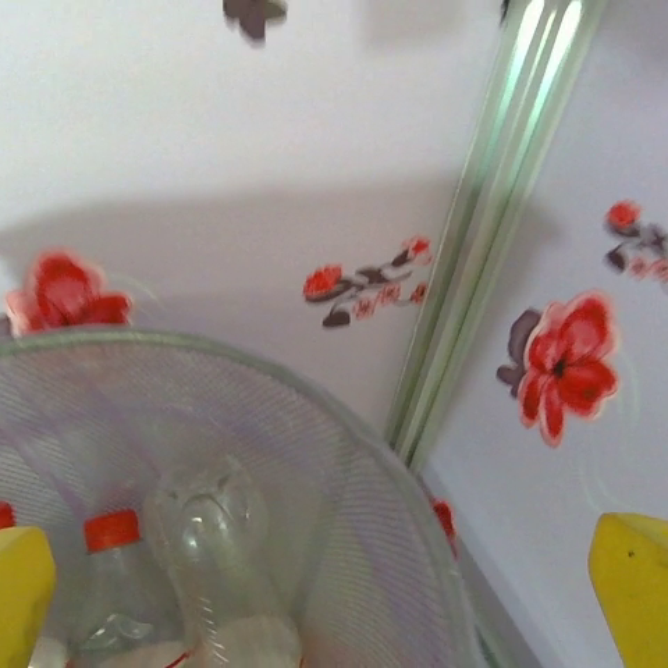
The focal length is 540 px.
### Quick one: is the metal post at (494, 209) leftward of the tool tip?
No

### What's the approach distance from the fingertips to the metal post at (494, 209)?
298 millimetres

